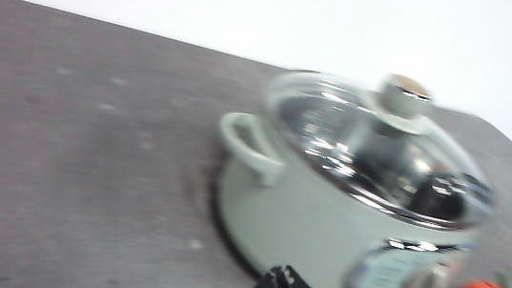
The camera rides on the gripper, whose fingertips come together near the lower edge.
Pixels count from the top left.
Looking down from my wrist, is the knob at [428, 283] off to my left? No.
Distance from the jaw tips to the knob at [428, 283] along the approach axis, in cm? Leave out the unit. 18.1
